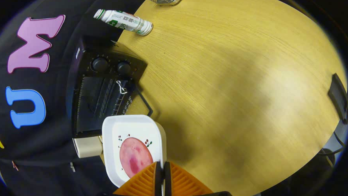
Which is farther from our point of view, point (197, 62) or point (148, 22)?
point (148, 22)

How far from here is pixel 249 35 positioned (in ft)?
0.650

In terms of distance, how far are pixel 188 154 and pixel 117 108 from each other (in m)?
0.267

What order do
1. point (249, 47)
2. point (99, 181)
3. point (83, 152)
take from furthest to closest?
point (99, 181) > point (83, 152) > point (249, 47)

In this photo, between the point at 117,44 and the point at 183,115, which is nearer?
the point at 183,115

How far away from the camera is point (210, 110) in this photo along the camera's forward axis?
259mm

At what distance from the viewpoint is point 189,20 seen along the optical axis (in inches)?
10.96

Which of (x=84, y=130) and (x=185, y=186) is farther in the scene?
(x=84, y=130)

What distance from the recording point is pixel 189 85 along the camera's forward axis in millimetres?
287

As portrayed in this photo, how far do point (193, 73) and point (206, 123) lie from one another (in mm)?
129

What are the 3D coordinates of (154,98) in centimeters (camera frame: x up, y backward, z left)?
(0.0, -35.0, 5.4)

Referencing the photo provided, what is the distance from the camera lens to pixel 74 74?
0.245 m

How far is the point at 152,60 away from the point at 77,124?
1.075 feet

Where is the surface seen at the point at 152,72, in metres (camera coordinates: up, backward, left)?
(0.085, -0.355, 0.060)

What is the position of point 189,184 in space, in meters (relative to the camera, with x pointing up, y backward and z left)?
(-0.083, -0.084, -0.015)

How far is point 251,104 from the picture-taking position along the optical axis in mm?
209

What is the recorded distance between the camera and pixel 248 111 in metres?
0.213

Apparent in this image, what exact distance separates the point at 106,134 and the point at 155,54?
270 millimetres

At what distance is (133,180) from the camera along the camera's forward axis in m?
0.089

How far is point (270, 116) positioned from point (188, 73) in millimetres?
201

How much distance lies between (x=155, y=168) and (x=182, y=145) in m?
0.191

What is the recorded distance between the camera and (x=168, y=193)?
70 millimetres

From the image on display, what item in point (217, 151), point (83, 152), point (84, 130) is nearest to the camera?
point (217, 151)
